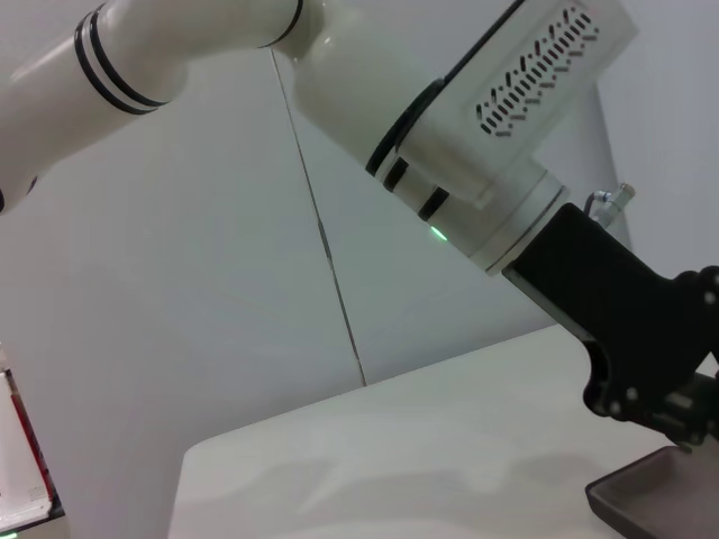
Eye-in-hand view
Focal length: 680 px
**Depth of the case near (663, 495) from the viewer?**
About 41.7 cm.

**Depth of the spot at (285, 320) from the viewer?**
About 76.6 cm.

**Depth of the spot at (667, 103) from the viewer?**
About 67.6 cm.

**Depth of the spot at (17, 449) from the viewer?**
About 189.7 cm.

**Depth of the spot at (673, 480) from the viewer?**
About 42.9 cm.

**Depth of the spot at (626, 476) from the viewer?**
About 44.7 cm.

